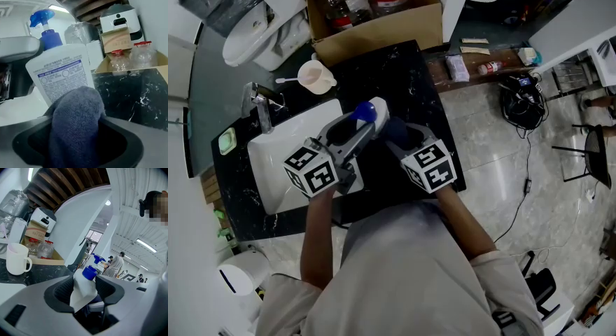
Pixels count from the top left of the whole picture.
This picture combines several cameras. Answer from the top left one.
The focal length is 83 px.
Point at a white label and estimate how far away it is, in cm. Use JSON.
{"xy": [62, 76], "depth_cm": 10.5}
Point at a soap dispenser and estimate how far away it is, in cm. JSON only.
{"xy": [49, 39], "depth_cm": 10.1}
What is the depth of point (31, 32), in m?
2.225
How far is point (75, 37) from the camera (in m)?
1.363
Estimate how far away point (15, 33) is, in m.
1.847
